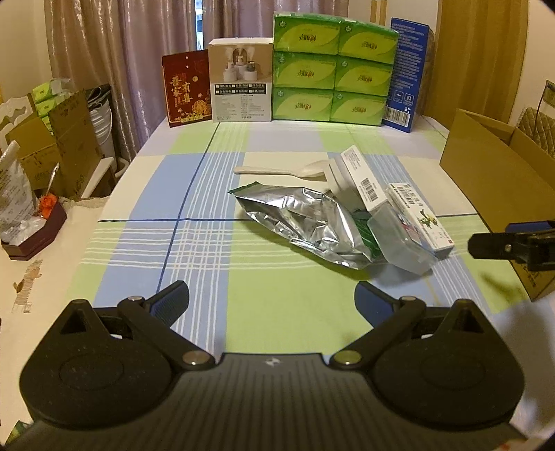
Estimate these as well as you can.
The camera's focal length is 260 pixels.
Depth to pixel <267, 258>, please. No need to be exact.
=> 27 centimetres
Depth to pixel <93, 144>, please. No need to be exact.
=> 101 centimetres
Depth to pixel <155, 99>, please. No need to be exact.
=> 128 centimetres
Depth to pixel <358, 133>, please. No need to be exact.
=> 52 centimetres
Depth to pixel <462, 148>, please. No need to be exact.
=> 36 centimetres
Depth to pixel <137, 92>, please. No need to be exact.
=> 122 centimetres
